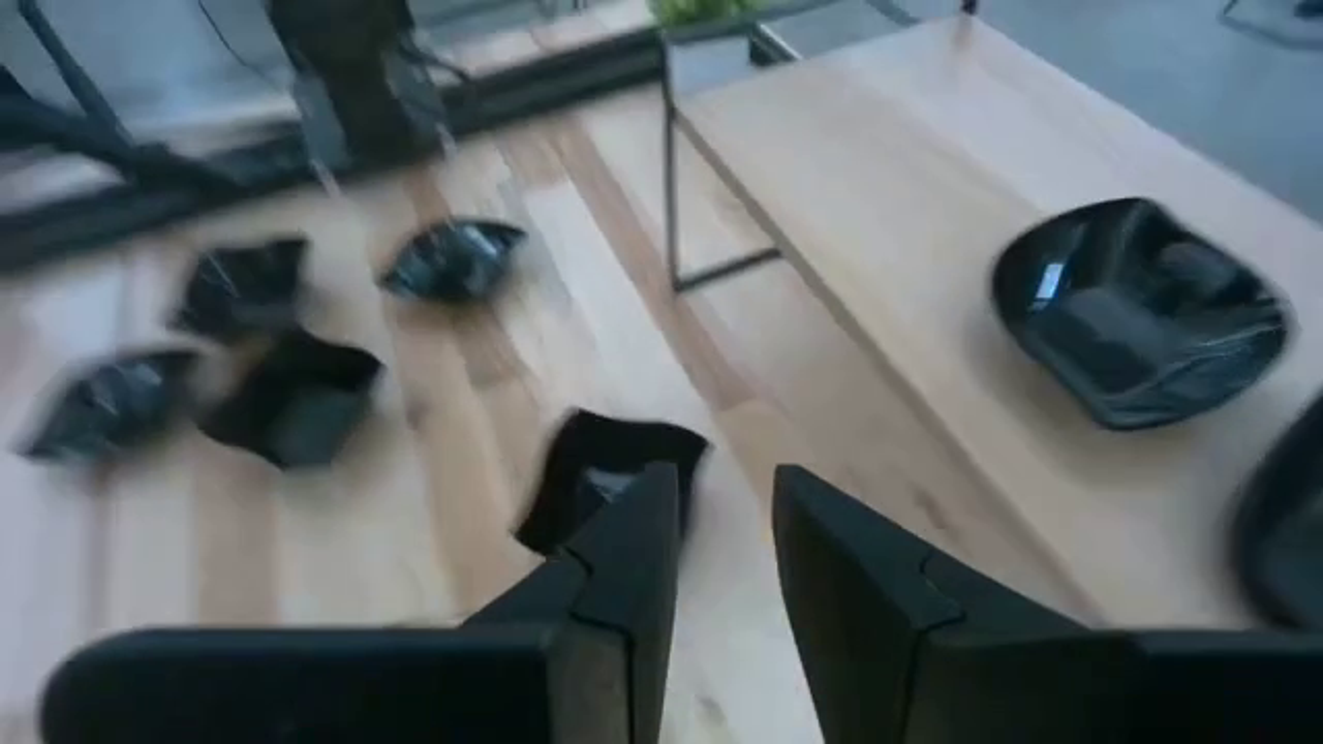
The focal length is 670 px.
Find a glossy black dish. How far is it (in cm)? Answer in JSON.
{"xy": [1150, 321], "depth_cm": 21.9}
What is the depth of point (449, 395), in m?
0.44
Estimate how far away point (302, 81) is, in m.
0.54
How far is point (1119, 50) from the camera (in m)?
1.88
